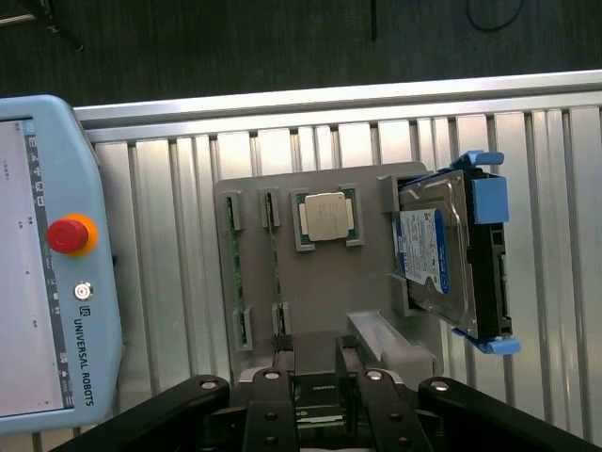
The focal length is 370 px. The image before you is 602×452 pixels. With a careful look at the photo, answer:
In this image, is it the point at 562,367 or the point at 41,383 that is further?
the point at 562,367

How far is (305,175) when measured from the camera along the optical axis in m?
0.360

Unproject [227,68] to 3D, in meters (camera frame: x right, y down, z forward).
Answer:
(-0.237, -0.525, 1.196)

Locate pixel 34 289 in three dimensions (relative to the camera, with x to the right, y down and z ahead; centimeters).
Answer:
(-23.7, 5.3, 32.7)

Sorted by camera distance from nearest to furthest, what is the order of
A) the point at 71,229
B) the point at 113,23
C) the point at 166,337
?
the point at 71,229 < the point at 166,337 < the point at 113,23

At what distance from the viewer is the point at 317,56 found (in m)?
1.213

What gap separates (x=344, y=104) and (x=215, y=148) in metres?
0.136

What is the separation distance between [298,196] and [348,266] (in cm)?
8.3

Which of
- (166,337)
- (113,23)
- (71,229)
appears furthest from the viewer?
(113,23)

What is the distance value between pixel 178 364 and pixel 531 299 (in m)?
0.365

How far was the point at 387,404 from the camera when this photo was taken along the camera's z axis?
3.56 inches

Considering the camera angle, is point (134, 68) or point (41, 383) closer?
point (41, 383)

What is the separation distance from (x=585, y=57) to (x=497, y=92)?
50.28 inches

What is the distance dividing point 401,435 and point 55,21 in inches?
55.21

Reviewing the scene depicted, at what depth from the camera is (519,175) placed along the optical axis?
1.234ft

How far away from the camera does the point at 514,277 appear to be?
1.239 ft

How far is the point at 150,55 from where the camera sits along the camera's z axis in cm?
118.6

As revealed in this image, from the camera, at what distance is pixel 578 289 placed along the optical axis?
1.257 feet

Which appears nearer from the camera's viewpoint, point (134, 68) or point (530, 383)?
point (530, 383)

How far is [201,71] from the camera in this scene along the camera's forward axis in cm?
119.2

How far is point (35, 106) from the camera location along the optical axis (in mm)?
317

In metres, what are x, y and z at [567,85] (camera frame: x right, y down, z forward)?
(0.274, -0.148, 0.375)

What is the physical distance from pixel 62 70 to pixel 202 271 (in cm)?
118.8
